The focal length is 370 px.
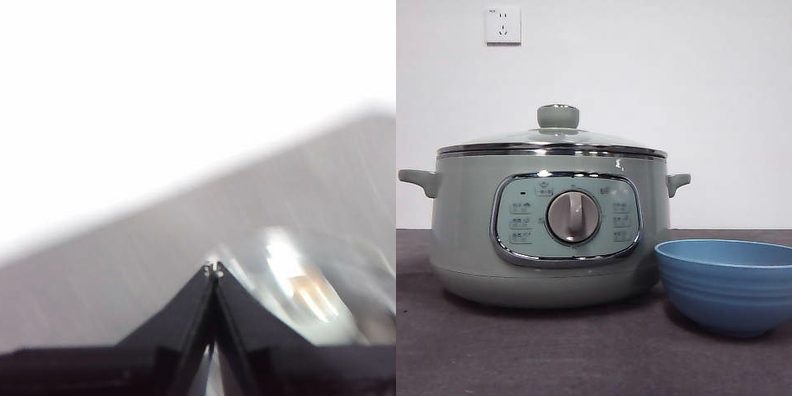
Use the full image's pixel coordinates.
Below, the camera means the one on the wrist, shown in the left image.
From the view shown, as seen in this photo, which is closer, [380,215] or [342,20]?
[380,215]

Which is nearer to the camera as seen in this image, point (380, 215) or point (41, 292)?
point (41, 292)

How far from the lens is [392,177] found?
0.740m

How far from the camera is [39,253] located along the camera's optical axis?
27.41 inches

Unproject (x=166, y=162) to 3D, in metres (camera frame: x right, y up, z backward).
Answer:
(-0.075, 0.085, -0.885)

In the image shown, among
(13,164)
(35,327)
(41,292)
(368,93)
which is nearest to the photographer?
(35,327)

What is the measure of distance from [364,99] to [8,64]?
85.9cm

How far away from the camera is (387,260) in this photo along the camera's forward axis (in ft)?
1.903

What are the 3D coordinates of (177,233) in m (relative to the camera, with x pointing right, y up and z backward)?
(-0.037, -0.066, -0.690)

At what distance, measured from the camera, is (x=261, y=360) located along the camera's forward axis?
6.0 centimetres

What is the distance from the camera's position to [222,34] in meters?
0.801

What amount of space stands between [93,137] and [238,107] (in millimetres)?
356

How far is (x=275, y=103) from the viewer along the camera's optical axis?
96.6 centimetres

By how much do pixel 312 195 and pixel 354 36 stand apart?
53.4cm

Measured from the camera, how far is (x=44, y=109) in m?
0.699

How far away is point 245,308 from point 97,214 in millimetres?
709

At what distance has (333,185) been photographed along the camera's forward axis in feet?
2.437
